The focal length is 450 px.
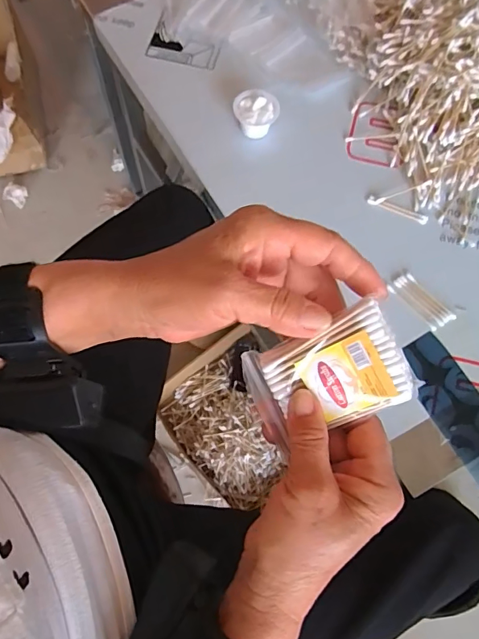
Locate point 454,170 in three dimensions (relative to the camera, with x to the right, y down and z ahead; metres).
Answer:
(0.255, -0.172, 0.574)

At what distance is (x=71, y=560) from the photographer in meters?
0.246

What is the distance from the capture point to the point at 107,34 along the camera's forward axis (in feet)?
2.160

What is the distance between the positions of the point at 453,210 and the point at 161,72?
413 mm

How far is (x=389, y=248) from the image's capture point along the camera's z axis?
1.762ft

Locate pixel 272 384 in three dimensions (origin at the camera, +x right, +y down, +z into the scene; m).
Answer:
(0.019, 0.039, 0.263)

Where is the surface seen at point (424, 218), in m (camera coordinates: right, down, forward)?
(0.215, -0.113, 0.554)

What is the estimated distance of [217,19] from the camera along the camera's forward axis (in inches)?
25.79

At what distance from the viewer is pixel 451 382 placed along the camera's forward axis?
479 millimetres

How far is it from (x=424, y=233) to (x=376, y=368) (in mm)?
359

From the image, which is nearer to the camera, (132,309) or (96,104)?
(132,309)

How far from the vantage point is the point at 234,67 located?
25.03 inches

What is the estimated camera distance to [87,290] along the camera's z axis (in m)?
0.245

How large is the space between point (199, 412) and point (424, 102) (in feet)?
1.995

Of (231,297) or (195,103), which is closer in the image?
(231,297)

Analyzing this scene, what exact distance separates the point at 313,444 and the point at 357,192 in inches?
16.12

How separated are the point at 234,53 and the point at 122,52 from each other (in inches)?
5.91

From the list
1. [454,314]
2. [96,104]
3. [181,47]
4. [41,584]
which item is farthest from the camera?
[96,104]

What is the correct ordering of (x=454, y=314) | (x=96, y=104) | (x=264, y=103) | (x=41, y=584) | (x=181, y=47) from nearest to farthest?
1. (x=41, y=584)
2. (x=454, y=314)
3. (x=264, y=103)
4. (x=181, y=47)
5. (x=96, y=104)

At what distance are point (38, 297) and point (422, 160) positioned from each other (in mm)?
495

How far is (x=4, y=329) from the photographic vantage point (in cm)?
24.5

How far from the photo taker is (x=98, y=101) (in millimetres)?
1183

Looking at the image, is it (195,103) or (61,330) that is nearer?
(61,330)
